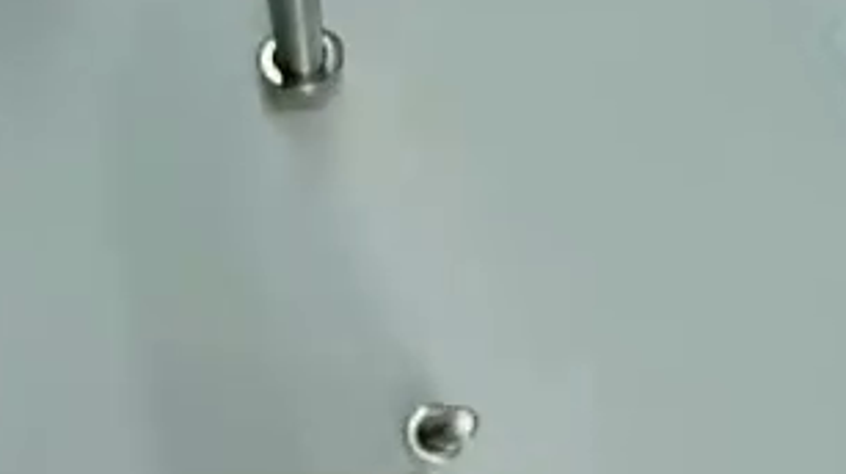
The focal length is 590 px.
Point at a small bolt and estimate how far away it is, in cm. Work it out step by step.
Location: (439, 431)
Edge pixels: (406, 432), (475, 432)
Size in the image = 475 − 406 = 69 px
True size ≈ 2.4 cm
Distance from the camera = focal length × true size / size in the image = 590 × 2.4 / 69 = 20.5 cm
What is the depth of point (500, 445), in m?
0.197
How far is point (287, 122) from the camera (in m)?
0.239
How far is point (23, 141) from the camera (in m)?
0.234
